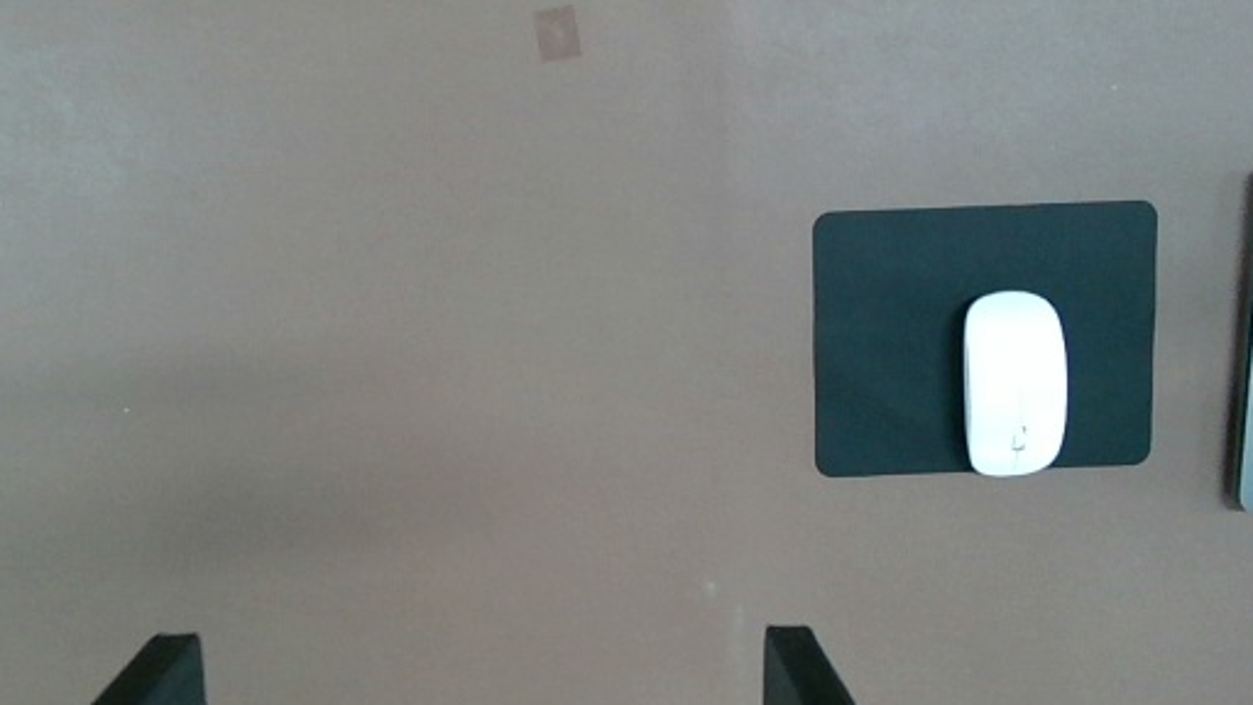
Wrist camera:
The true width of the mouse is 60 millimeters.
From one end to the other, the mouse is roughly 108 millimeters.
From where the picture was taken, the mouse is about 551 millimeters away.
